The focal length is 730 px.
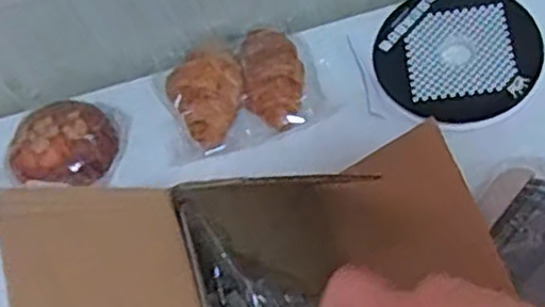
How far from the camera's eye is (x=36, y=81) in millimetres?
858

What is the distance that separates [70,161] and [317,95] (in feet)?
0.831

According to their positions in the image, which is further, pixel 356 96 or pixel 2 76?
pixel 2 76

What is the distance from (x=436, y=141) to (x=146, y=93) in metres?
0.428

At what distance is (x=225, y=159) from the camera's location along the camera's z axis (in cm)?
76.0

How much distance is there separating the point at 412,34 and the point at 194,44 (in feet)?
0.782

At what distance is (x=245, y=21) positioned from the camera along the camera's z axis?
0.824m

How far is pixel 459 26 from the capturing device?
0.776 meters

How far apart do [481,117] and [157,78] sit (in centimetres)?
34.2

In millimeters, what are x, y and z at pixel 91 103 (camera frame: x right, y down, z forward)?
(-181, -50, 803)

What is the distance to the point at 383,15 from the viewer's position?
2.679 feet

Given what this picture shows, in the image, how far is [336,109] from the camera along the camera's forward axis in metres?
0.761

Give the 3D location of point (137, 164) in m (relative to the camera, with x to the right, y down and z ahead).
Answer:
(-0.132, 0.012, 0.780)

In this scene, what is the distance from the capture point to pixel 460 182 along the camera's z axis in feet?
1.385

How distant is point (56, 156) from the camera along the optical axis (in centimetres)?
77.0

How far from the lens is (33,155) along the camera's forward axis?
769 millimetres

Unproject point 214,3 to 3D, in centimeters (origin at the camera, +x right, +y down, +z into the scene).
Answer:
(-5.8, -15.7, 80.0)

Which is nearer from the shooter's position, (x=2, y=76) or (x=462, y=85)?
(x=462, y=85)

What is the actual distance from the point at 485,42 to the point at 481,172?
143mm

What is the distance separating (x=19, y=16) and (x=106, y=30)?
8.0 cm

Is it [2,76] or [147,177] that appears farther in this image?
[2,76]
